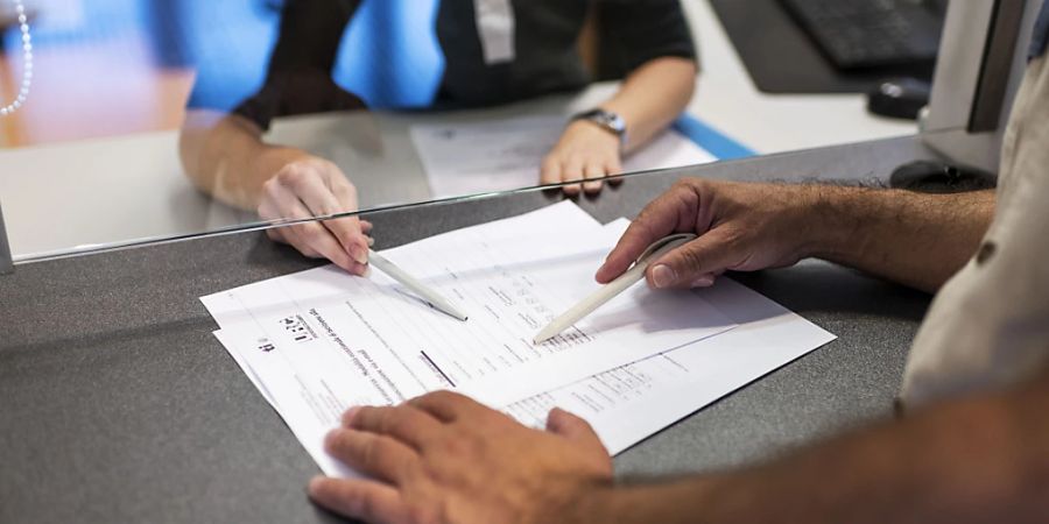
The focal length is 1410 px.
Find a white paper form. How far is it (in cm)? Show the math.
Pixel: (598, 394)
Endpoints: (276, 408), (831, 338)
Span in pixels = √((831 - 276)² + (408 - 338)²) = 559 px
Actual span ≈ 30.8 cm
Distance from the camera = focal length × actual span / span in pixels = 1410 × 30.8 / 559 = 77.7 cm
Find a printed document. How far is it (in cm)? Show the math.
Pixel: (595, 395)
Endpoints: (236, 358), (828, 339)
Span in pixels = √((828 - 236)² + (358 - 339)²) = 592 px
Actual span ≈ 32.9 cm
Distance from the camera = focal length × actual span / span in pixels = 1410 × 32.9 / 592 = 78.4 cm
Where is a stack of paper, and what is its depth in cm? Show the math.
Pixel: (495, 346)
Endpoints: (216, 332), (831, 337)
Span in pixels = √((831 - 216)² + (337 - 332)²) = 615 px
Actual span ≈ 35.4 cm
Distance from the camera = focal length × actual span / span in pixels = 1410 × 35.4 / 615 = 81.2 cm
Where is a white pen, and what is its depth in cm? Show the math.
Pixel: (612, 287)
Endpoints: (533, 342), (690, 233)
Span in pixels = √((690 - 533)² + (342 - 233)²) = 191 px
Actual span ≈ 11.3 cm
Distance from the camera = focal length × actual span / span in pixels = 1410 × 11.3 / 191 = 83.4 cm
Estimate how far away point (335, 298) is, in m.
0.848
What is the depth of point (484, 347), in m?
0.798
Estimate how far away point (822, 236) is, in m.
0.875
